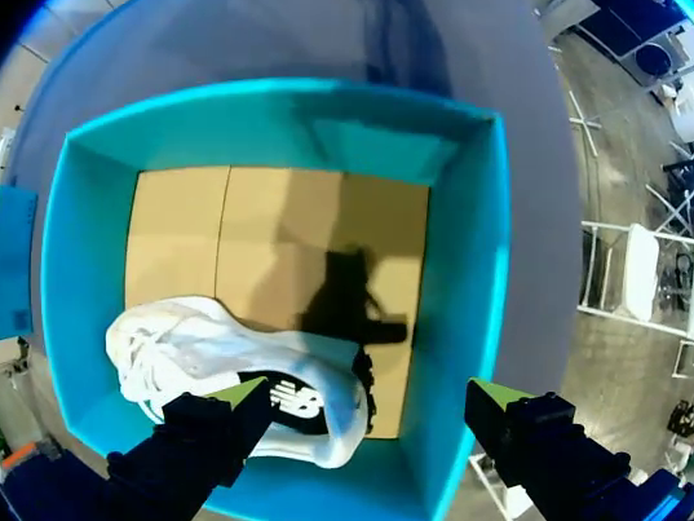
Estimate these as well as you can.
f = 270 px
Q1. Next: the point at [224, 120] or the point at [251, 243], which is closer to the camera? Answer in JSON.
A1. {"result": "point at [224, 120]"}

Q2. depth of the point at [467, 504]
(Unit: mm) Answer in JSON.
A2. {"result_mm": 1028}

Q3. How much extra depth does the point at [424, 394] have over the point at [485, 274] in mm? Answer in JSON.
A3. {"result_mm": 68}

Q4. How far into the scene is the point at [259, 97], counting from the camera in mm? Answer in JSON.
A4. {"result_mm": 142}

